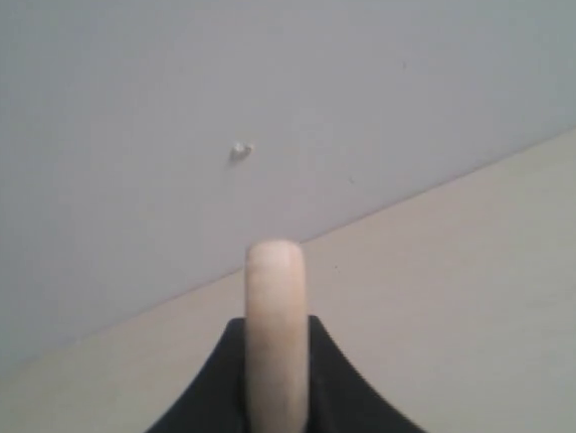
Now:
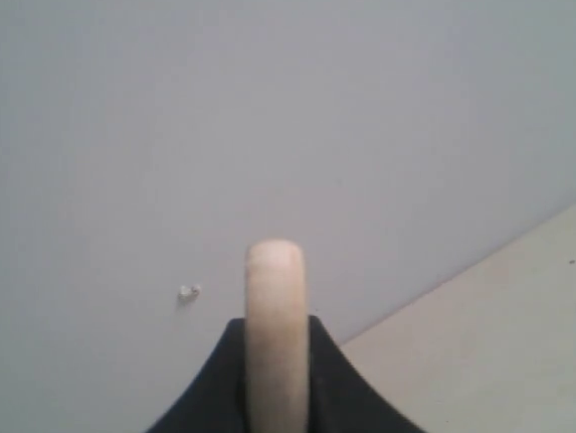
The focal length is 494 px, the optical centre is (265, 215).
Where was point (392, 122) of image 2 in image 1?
[462, 10]
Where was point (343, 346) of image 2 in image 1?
[369, 216]
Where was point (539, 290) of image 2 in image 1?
[560, 174]
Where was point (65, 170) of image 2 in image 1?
[150, 13]
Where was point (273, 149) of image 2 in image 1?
[348, 20]
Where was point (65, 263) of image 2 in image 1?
[134, 104]
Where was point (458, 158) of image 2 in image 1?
[513, 54]
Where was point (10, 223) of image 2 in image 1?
[89, 57]
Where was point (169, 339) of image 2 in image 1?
[216, 190]
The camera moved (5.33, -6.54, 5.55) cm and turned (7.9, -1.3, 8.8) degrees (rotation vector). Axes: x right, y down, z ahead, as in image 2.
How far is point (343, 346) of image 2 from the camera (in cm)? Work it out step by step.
Match in image 1: (369, 216)
Lens distortion: small
Corrected for the turn = (369, 216) rotated by (-7.9, 1.3, -8.8) degrees = (386, 267)
Parallax in y = 267 - 346 = -79 px
Pixels from centre = 267 - 215 = 52 px
Depth = (focal length * move down - pixels from centre * move ahead) / parallax = (494 * (-6.54) - 52 * 5.55) / (-79) = (-3230.76 - 288.6) / (-79) = -3519.36 / (-79) = 44.5 cm
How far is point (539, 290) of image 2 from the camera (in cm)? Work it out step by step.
Match in image 1: (560, 174)
Lens distortion: small
Corrected for the turn = (560, 174) rotated by (-7.9, 1.3, -8.8) degrees = (568, 196)
Parallax in y = 196 - 290 = -94 px
Pixels from centre = 196 - 215 = -19 px
Depth = (focal length * move down - pixels from centre * move ahead) / parallax = (494 * (-6.54) - (-19) * 5.55) / (-94) = (-3230.76 - (-105.45)) / (-94) = -3125.31 / (-94) = 33.2 cm
